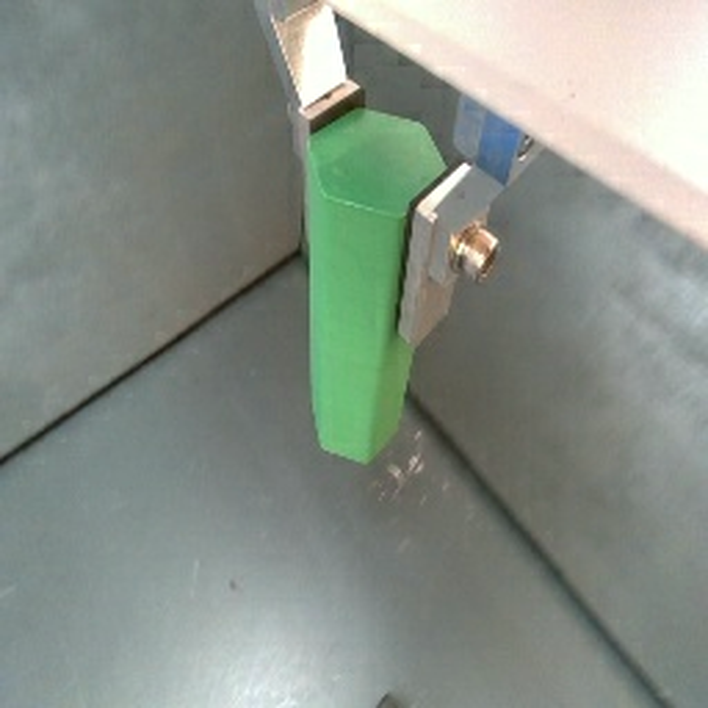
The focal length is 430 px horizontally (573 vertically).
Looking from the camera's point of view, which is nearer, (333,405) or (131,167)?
(333,405)

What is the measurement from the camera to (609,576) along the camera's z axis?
251mm

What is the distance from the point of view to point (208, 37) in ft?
1.12

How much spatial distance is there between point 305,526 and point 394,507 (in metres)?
0.06

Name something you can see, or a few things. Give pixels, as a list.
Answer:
- peg [360, 277]

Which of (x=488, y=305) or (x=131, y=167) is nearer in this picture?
(x=488, y=305)

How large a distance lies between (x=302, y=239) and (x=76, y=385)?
203 millimetres

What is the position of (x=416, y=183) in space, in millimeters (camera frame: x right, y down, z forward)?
(20, -37, 125)

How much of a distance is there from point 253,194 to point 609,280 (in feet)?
0.89

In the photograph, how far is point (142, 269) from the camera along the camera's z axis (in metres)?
0.33

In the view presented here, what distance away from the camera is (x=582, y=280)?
265 millimetres

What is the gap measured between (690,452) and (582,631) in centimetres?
10.0

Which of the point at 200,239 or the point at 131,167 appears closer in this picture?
the point at 131,167

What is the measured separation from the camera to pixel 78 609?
0.26m

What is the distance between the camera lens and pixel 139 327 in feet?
1.10

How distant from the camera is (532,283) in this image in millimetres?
281

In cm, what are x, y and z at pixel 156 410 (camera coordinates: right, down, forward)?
(-14.3, 3.0, 32.5)

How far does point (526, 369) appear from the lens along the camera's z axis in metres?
0.28
